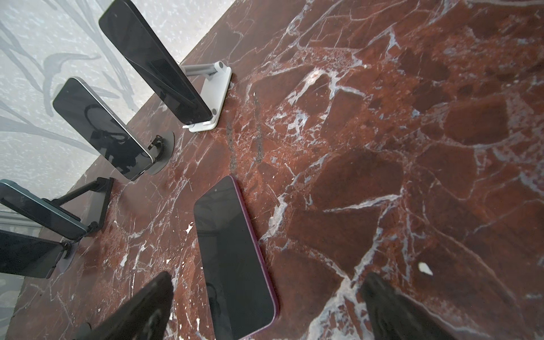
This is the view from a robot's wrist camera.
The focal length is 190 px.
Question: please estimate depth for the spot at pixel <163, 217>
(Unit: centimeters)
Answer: 29.4cm

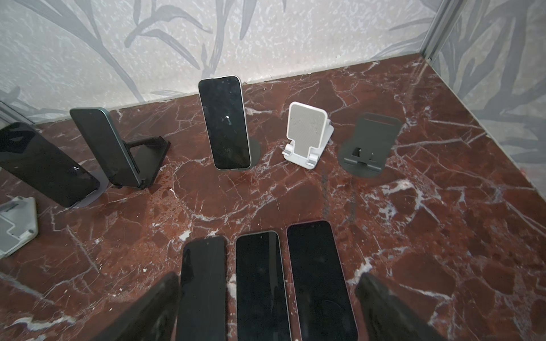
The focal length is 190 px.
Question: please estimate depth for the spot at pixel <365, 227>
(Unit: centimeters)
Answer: 30.0cm

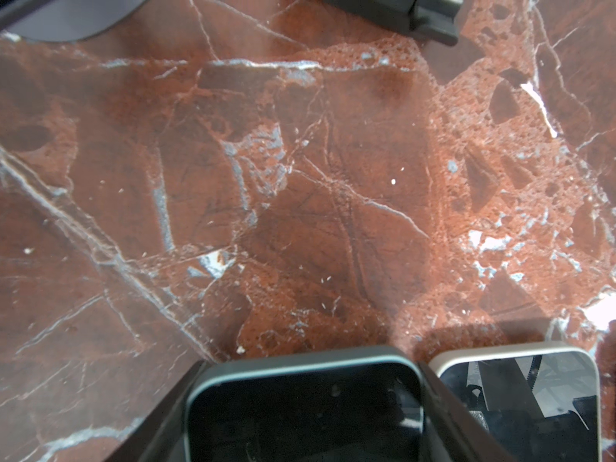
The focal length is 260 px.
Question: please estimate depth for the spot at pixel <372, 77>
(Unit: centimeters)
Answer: 10.7cm

